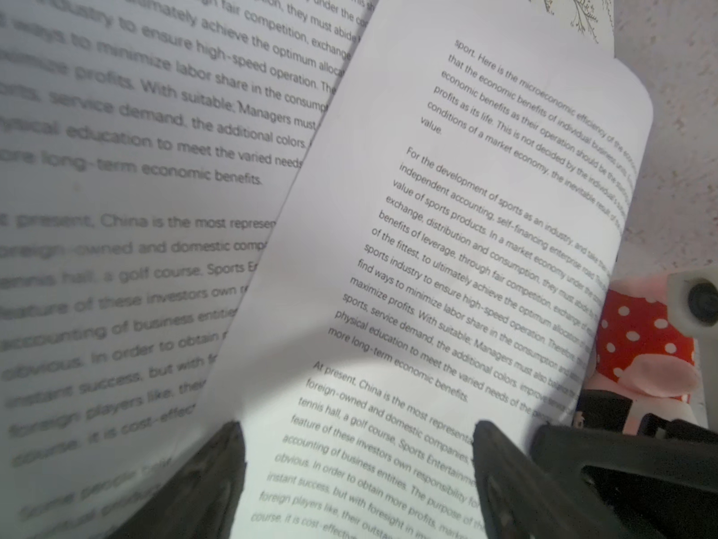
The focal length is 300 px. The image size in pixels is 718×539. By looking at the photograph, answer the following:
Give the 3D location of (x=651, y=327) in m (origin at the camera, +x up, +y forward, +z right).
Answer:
(-0.041, 0.226, 0.222)

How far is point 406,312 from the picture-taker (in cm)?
11.4

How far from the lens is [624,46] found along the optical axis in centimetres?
28.5

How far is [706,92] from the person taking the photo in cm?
25.6

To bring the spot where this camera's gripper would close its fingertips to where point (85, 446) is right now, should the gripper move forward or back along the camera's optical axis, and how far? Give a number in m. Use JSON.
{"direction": "back", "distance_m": 0.017}

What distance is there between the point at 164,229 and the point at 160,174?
0.044 feet

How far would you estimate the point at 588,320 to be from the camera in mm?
133

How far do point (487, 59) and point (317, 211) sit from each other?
0.292 ft

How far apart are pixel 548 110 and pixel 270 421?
0.154 meters

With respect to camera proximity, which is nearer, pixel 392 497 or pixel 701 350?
pixel 392 497

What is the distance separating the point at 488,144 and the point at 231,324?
0.368ft

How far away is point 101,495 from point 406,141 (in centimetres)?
13.5

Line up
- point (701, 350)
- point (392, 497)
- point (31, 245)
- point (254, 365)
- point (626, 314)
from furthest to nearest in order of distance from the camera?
1. point (626, 314)
2. point (701, 350)
3. point (392, 497)
4. point (254, 365)
5. point (31, 245)

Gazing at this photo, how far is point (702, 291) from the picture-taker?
0.459 ft

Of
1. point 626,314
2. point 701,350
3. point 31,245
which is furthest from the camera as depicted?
point 626,314

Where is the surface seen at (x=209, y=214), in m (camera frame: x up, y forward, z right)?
(0.015, 0.087, -0.043)

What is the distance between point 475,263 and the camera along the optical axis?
117 mm

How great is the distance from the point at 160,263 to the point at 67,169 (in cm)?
2.8

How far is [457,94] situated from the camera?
11.5 cm

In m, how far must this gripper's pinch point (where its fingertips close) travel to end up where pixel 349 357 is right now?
0.026

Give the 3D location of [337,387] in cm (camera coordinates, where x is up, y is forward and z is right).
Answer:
(-4.0, 11.1, -0.8)

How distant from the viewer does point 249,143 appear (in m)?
0.090

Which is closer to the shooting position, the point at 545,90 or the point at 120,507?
the point at 120,507

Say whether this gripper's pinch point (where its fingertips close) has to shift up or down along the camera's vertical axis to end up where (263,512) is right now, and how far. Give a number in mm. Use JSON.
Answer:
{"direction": "down", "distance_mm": 27}

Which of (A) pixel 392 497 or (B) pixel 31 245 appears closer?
(B) pixel 31 245

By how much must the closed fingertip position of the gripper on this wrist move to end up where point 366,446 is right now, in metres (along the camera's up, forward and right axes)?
(-0.013, 0.021, 0.003)

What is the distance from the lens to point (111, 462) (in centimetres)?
8.0
